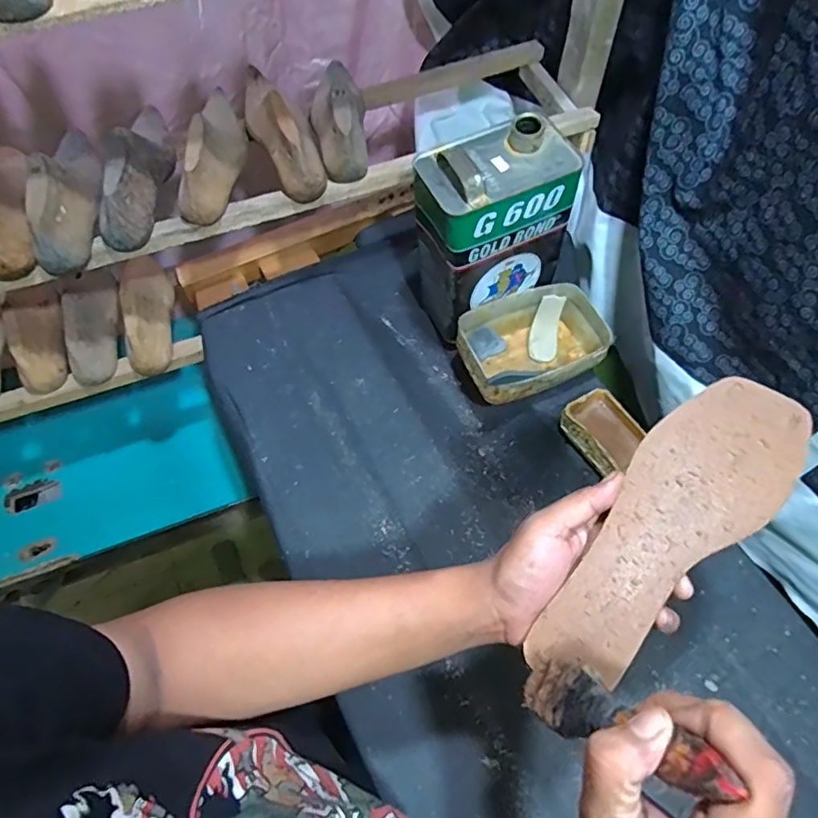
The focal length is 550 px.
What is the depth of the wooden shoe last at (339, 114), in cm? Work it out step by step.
Opposite edges: (334, 60), (341, 183)
True size ~ 15.5 cm
Apparent size = sqrt((341 - 334)**2 + (183 - 60)**2) = 123 px
Depth = focal length * true size / apparent size = 550 * 15.5 / 123 = 69.3 cm
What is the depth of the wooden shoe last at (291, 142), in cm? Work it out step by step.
Opposite edges: (247, 68), (323, 193)
True size ~ 18.7 cm
Apparent size = sqrt((323 - 247)**2 + (193 - 68)**2) = 146 px
Depth = focal length * true size / apparent size = 550 * 18.7 / 146 = 70.4 cm
